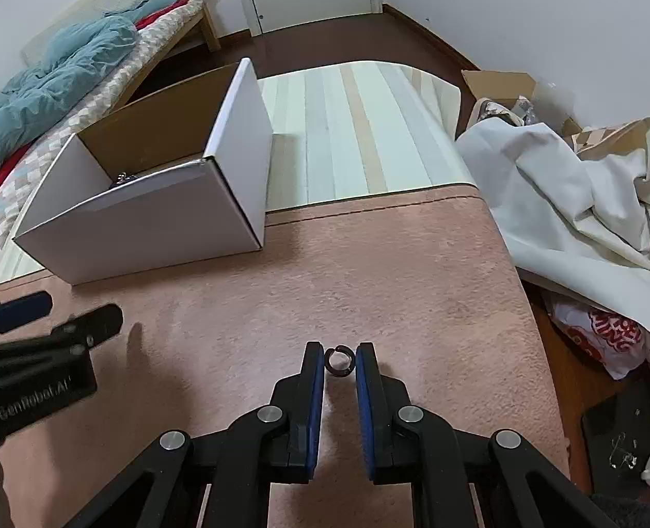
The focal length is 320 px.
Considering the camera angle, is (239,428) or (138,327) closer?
(239,428)

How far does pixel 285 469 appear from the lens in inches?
2.42

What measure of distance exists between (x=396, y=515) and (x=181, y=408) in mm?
115

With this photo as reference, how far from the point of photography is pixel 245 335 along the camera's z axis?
0.514 feet

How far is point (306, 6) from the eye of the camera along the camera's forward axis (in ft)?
5.48

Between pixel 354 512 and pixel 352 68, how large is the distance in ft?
1.22

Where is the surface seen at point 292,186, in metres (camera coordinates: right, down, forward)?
(-0.022, -0.051, 0.207)

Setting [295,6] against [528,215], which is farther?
[295,6]

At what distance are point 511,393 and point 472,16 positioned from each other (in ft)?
4.28

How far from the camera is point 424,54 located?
1.23 meters

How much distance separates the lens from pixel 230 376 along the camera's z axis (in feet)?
0.48

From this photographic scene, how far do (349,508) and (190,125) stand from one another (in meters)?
0.28

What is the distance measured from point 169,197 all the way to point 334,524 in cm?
16.6

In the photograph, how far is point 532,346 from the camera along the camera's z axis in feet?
0.42

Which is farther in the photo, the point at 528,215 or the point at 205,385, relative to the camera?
the point at 528,215

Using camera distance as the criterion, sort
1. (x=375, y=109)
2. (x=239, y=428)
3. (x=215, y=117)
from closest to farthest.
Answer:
1. (x=239, y=428)
2. (x=215, y=117)
3. (x=375, y=109)

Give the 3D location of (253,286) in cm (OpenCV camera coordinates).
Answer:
(-3.9, 1.2, 17.1)

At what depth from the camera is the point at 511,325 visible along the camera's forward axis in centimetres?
13.4

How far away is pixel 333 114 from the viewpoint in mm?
248

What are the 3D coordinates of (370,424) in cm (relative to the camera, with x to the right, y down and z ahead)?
(1.1, 4.1, 7.4)

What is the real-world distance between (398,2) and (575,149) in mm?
1762

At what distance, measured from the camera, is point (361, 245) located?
173 millimetres

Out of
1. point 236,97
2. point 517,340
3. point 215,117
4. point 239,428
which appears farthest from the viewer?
point 215,117
